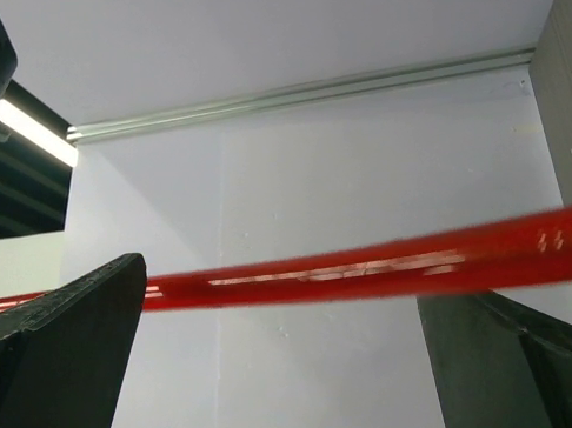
What distance separates the spot at pixel x=481, y=62 from the camera? Roughly is fine. Answer: About 0.83 metres.
Which object has the greater depth, the spot at pixel x=443, y=327 or the spot at pixel x=445, y=191? Answer: The spot at pixel x=445, y=191.
Please tell me the depth of the spot at pixel x=370, y=142 as seen from the camera. Roughly is fine. Answer: About 0.86 metres.
